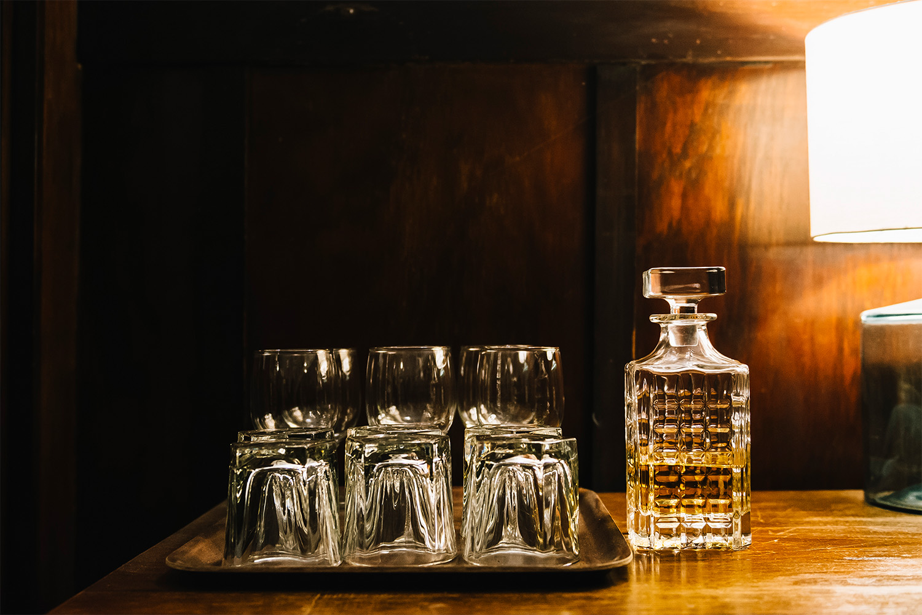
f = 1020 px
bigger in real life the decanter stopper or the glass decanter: The glass decanter.
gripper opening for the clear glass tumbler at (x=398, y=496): 8.0 centimeters.
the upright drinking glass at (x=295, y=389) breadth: 7.9 centimeters.
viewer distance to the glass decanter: 83.5 centimeters.
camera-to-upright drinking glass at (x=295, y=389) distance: 89.8 centimeters.
